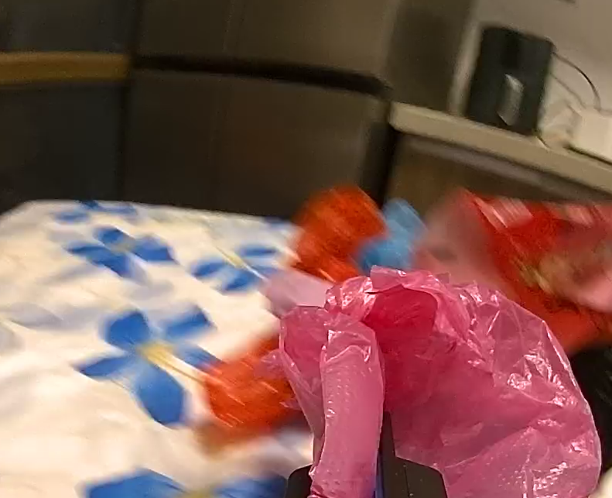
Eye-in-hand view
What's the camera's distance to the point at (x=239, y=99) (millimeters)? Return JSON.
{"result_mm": 1040}
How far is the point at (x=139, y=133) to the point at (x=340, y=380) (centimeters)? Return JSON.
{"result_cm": 126.8}
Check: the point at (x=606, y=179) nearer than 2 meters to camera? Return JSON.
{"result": true}
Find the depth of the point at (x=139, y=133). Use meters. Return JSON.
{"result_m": 1.221}
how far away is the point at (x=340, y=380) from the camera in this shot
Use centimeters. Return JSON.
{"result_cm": 9.6}
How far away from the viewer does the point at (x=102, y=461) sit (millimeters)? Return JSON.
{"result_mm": 178}
